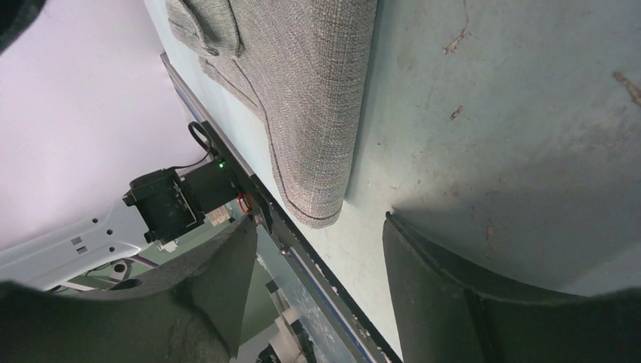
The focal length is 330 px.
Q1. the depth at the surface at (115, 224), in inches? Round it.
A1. 14 inches.

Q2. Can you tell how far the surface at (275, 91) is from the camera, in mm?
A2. 165 millimetres.

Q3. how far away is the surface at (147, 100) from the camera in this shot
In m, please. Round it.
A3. 0.64 metres.

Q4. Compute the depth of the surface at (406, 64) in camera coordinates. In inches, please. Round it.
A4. 4 inches.

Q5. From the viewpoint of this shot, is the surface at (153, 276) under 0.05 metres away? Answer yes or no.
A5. No.

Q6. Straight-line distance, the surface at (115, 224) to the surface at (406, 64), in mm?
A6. 370 millimetres.

